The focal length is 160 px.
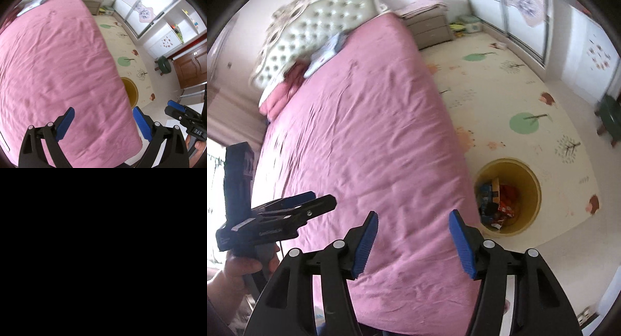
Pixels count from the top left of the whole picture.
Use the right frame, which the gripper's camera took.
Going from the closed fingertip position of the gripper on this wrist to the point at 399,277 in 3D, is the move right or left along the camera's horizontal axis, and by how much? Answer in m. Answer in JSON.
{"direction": "left", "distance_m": 0.030}

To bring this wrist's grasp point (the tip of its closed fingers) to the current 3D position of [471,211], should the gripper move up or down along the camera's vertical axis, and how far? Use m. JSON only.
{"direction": "down", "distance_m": 0.040}

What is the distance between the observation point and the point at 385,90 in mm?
477

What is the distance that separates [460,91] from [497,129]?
1.258ft

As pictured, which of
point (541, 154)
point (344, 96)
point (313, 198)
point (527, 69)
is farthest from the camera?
point (527, 69)

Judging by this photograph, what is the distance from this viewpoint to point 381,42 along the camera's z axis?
2.158 ft

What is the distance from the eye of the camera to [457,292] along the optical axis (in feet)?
0.771

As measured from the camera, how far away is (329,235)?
15.61 inches

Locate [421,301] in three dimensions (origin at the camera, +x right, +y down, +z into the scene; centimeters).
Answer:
(1.8, 26.2, 24.9)

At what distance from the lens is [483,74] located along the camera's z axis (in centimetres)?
93.5

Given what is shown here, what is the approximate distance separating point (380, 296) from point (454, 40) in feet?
6.427

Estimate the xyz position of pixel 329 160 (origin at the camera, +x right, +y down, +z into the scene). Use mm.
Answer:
(-285, -46, 488)

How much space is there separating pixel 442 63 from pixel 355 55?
0.753 metres

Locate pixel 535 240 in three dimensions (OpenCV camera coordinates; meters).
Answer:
(0.618, 0.340, 0.573)

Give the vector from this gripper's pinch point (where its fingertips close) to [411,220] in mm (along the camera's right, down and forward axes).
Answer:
(-5, 62, 193)

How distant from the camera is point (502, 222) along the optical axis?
0.615m

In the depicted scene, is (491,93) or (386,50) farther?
(491,93)

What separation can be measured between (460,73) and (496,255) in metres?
1.296

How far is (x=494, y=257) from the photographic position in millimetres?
68

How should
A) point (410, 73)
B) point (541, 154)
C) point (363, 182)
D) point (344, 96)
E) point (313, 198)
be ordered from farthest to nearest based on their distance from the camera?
1. point (541, 154)
2. point (344, 96)
3. point (410, 73)
4. point (363, 182)
5. point (313, 198)

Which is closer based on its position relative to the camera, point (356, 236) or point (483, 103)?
point (356, 236)

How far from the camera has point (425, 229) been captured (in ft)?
1.005

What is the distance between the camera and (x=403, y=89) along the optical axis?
1.477ft

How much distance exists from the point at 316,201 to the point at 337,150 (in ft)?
1.262

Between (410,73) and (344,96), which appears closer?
(410,73)

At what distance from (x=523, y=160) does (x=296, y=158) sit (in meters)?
1.169

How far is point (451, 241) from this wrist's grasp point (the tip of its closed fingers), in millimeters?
189
